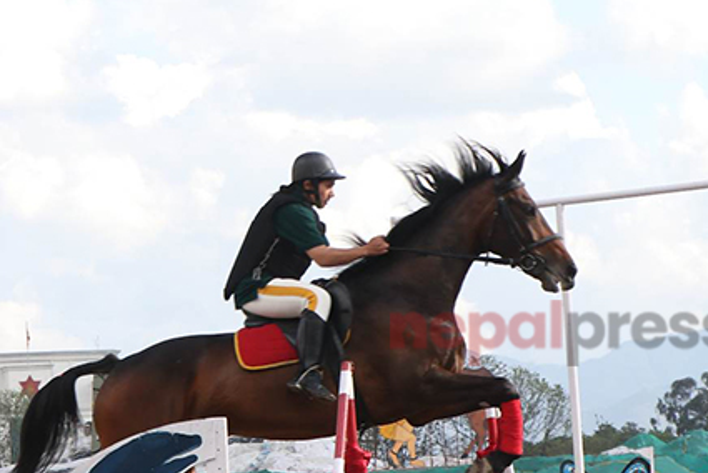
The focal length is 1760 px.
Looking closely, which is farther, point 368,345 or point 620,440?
point 620,440

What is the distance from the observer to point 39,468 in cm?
1097

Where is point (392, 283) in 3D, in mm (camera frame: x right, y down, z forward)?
(219, 274, 10146)

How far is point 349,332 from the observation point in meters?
9.90

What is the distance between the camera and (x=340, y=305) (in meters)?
9.83

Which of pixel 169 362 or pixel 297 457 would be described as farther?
pixel 297 457

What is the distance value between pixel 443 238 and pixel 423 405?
3.45 ft

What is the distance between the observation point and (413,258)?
10.2 metres

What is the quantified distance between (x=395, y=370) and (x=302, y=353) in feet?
1.76

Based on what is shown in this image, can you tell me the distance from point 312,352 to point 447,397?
2.60ft

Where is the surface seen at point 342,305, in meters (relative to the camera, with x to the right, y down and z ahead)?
(-0.07, 0.39, 9.83)

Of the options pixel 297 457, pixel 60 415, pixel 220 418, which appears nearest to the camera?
pixel 220 418

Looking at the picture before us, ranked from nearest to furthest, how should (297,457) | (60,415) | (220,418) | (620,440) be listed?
(220,418), (60,415), (297,457), (620,440)

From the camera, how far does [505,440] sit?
9.92 m

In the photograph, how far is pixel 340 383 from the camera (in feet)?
30.0

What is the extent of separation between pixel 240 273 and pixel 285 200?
0.50 meters

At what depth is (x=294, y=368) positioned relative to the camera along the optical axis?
988 centimetres

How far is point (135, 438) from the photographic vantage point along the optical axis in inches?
354

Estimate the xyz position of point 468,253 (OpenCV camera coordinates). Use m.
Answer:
(0.67, 0.10, 10.30)

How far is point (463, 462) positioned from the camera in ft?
201

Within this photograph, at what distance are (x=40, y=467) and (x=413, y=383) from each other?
2.70 metres

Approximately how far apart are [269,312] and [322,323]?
331 mm
